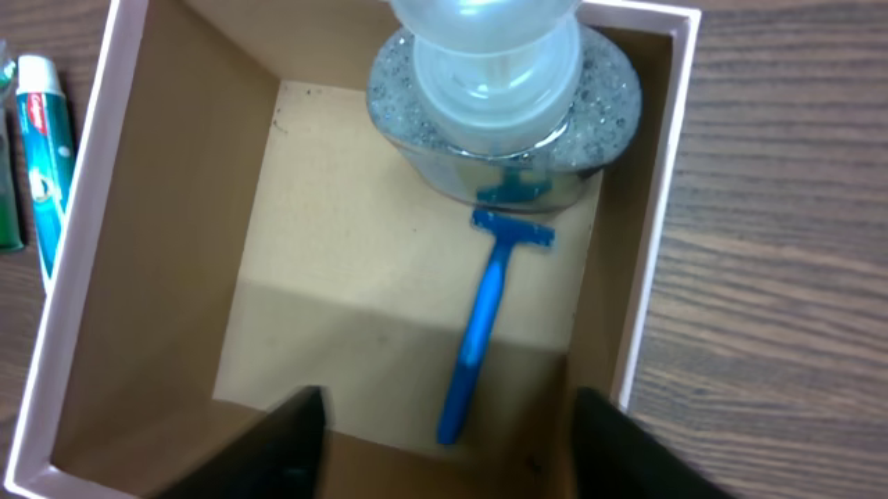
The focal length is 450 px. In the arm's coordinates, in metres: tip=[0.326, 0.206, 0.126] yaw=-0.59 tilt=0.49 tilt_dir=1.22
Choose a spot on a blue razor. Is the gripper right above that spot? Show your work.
Blue razor: pixel (483, 326)
Where the gripper would land: (472, 332)
Gap right in the image ≈ 0.005 m
Gap up in the image ≈ 0.003 m
Image right, in the arm's axes = (cos(yaw), sin(yaw)) = (cos(-0.59), sin(-0.59)) = (0.831, -0.556)
Image up, in the arm's axes = (-sin(yaw), cos(yaw)) = (0.556, 0.831)
Move = gap right × image right + gap up × image up = 0.005 × (0.831, -0.556) + 0.003 × (0.556, 0.831) = (0.006, 0.000) m
New position = tip + move = (0.326, 0.206) + (0.006, 0.000) = (0.332, 0.206) m
Length of the move = √(0.006² + 0.000²) = 0.006 m
Lined up (within 0.02 m)? 0.006 < 0.02, so yes
